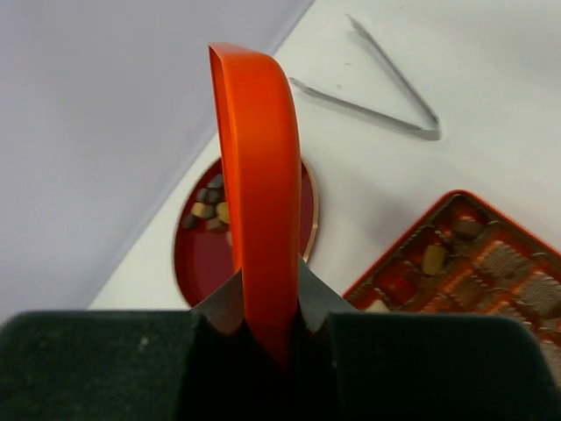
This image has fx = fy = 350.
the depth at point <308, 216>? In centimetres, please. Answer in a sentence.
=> Point <308, 216> is at a depth of 49.1cm.
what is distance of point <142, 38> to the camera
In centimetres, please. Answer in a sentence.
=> The depth of point <142, 38> is 56.3cm.
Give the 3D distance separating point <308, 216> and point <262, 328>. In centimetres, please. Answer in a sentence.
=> The distance of point <308, 216> from point <262, 328> is about 41.7cm.
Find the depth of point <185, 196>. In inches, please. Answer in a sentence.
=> From where the picture was taken, point <185, 196> is about 27.4in away.
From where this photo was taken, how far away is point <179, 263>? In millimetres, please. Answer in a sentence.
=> Point <179, 263> lies at roughly 604mm from the camera.
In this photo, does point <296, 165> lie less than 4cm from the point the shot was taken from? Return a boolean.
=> false
